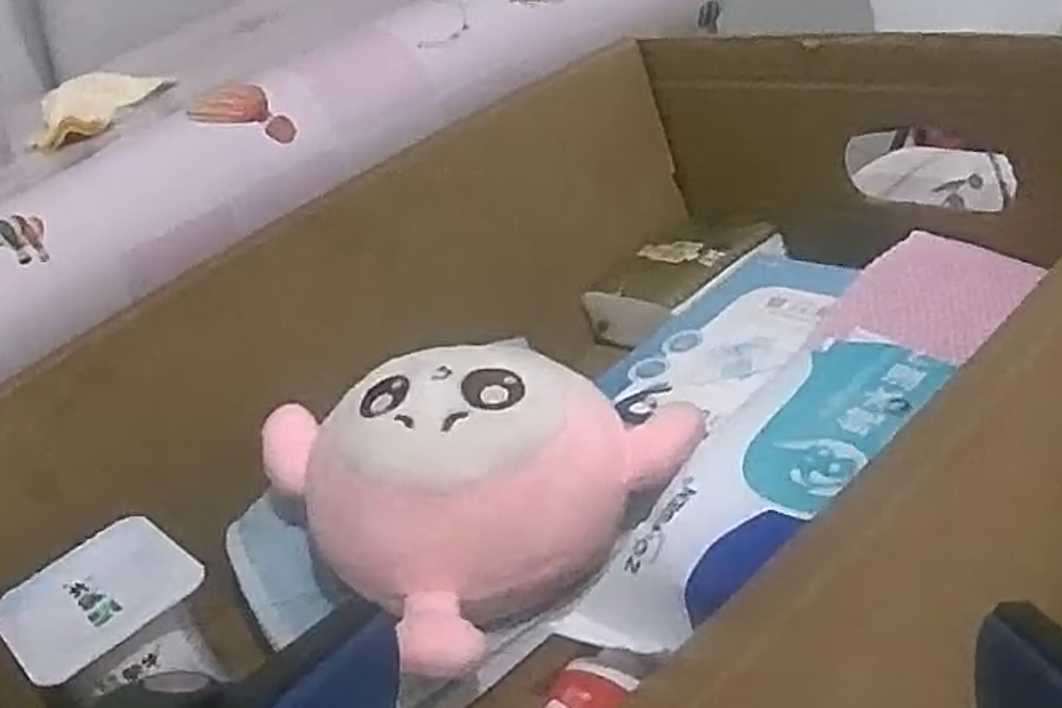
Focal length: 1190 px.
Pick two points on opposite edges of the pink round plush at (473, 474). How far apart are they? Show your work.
Actual span ≈ 9.5 cm
Opposite edges: (330, 573), (598, 388)
Span in the image = √((598 - 330)² + (573 - 388)²) = 326 px
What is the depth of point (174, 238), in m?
0.768
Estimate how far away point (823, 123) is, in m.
0.464
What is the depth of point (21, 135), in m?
0.971
